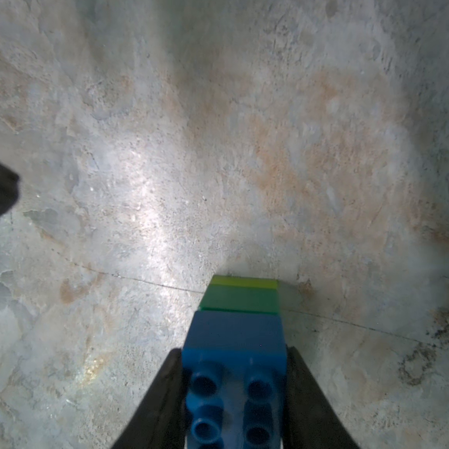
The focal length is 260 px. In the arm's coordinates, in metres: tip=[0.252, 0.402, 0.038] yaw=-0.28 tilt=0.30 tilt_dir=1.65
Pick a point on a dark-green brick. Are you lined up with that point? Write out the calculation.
Dark-green brick: at (238, 299)
Where the gripper would land: (229, 363)
Error right in the picture ~ 0.002 m
Error up in the picture ~ 0.014 m
Picture right, in the arm's axes = (cos(yaw), sin(yaw)) = (cos(-0.28), sin(-0.28)) = (0.961, -0.276)
Picture up, in the arm's axes = (-sin(yaw), cos(yaw)) = (0.276, 0.961)
Move = error right * picture right + error up * picture up = 0.002 * (0.961, -0.276) + 0.014 * (0.276, 0.961) = (0.006, 0.013) m
New position = tip + move = (0.252, 0.402) + (0.006, 0.013) = (0.258, 0.415) m
Distance to move = sqrt(0.006**2 + 0.013**2) = 0.014 m
Lined up (within 0.02 m)? 0.014 < 0.02, so yes
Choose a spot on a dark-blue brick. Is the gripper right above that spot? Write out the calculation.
Dark-blue brick: at (235, 333)
Where the gripper would land: (229, 363)
Error right in the picture ~ 0.003 m
Error up in the picture ~ 0.012 m
Picture right, in the arm's axes = (cos(yaw), sin(yaw)) = (cos(-0.28), sin(-0.28)) = (0.961, -0.276)
Picture up, in the arm's axes = (-sin(yaw), cos(yaw)) = (0.276, 0.961)
Move = error right * picture right + error up * picture up = 0.003 * (0.961, -0.276) + 0.012 * (0.276, 0.961) = (0.006, 0.011) m
New position = tip + move = (0.252, 0.402) + (0.006, 0.011) = (0.258, 0.413) m
Distance to move = sqrt(0.006**2 + 0.011**2) = 0.013 m
Lined up (within 0.02 m)? 0.013 < 0.02, so yes
